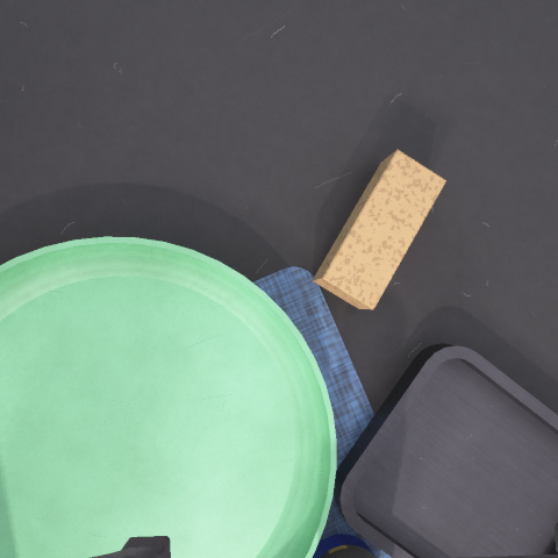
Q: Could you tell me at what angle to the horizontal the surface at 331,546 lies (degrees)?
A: 89 deg
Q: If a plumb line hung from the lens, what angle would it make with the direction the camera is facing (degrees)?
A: 7 deg
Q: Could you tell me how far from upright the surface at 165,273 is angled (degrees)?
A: 62 deg
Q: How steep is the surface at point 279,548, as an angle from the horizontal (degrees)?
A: 33 deg
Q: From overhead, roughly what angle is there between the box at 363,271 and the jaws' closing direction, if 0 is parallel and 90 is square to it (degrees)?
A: 57 deg
